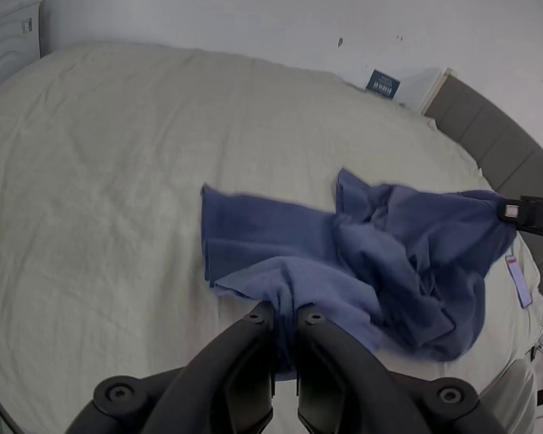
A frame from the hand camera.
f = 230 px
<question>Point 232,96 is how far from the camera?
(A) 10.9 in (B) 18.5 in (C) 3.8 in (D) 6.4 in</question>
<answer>B</answer>
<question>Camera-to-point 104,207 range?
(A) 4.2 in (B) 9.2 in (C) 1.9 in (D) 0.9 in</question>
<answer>B</answer>
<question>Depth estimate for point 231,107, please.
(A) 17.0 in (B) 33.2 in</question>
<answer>A</answer>
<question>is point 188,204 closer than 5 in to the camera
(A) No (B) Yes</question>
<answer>A</answer>
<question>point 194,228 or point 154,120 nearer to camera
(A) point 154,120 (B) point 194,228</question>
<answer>B</answer>
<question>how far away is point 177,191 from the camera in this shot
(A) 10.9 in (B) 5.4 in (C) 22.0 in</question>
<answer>A</answer>
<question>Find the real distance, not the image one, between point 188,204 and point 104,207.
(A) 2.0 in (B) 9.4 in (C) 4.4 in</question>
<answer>C</answer>
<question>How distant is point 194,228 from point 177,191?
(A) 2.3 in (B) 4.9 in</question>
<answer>A</answer>
